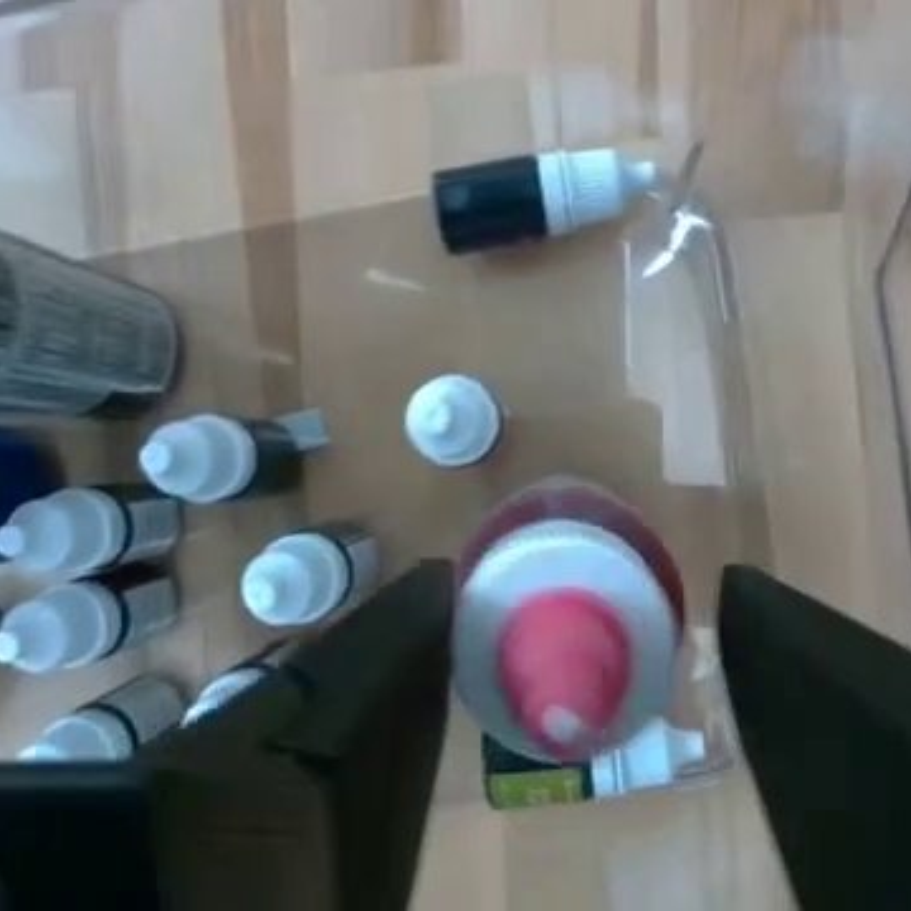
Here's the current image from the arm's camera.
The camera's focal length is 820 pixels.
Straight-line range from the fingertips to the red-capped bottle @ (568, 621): 1.7 cm.
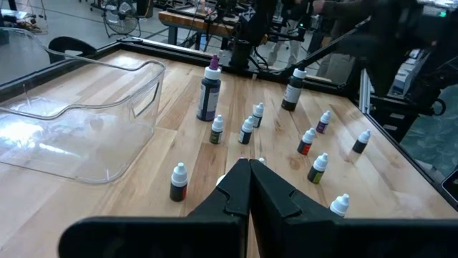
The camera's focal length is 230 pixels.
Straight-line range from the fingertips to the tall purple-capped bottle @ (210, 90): 31.0 cm.
